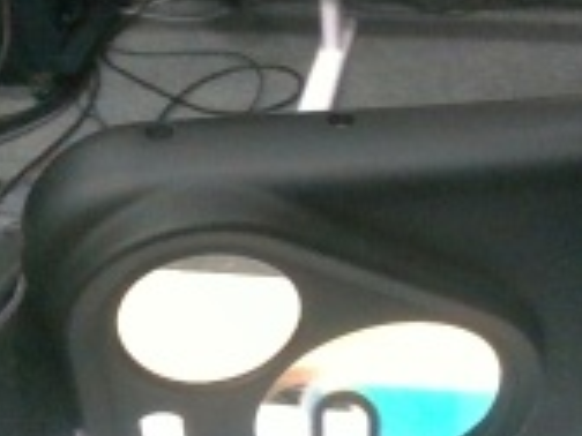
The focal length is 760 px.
(1) For this image, is the spot at (x=188, y=1) less than 300 centimetres away from the camera?
Solution: Yes
(2) Kindly provide the distance between the spot at (x=213, y=157) and the spot at (x=465, y=385). I need it in centimetres.
Solution: 4.1
(3) Please compute the straight-line distance between the spot at (x=254, y=167) and the spot at (x=22, y=365). I need it in centimetres.
Solution: 3.1
(4) What's the distance between the spot at (x=188, y=1) and the spot at (x=573, y=195)? I need it in centimetres.
Solution: 200.6
(5) how far away is the spot at (x=254, y=167) from the camera in this shot
I need it in centimetres.
Solution: 7.3
(6) Compute the depth of the spot at (x=22, y=365) in camera coordinates. I need it in centimetres.
Solution: 7.7
(7) Say the depth of the spot at (x=573, y=195). I need it in centimetres.
Solution: 7.6
(8) If I'm looking through this camera, how far away is the spot at (x=465, y=385)? I need it in centimetres.
Solution: 8.8
